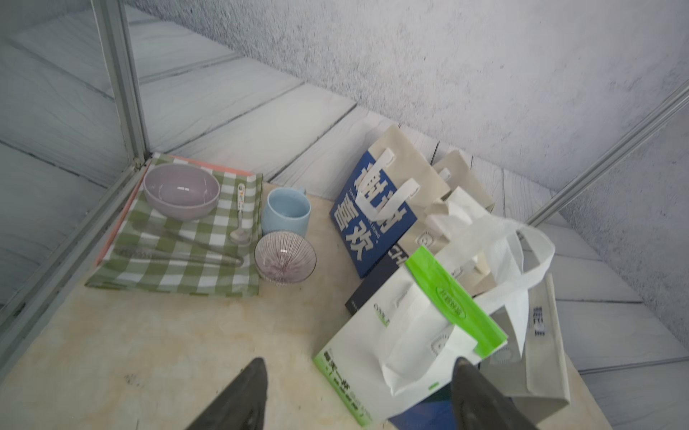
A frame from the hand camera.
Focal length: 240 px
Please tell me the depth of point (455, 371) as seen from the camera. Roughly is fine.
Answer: About 9 cm
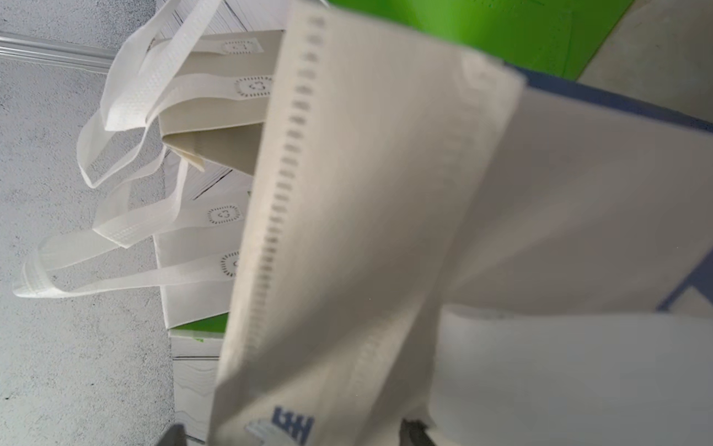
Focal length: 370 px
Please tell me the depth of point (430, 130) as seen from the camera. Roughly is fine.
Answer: About 7 cm
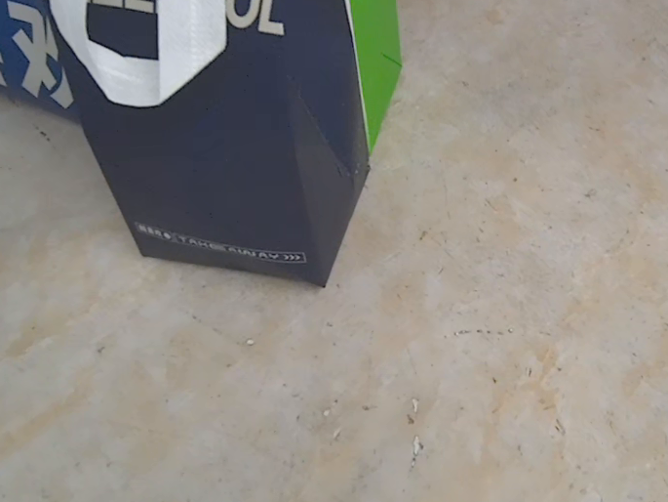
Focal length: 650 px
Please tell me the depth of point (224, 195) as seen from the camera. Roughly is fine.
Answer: About 36 cm
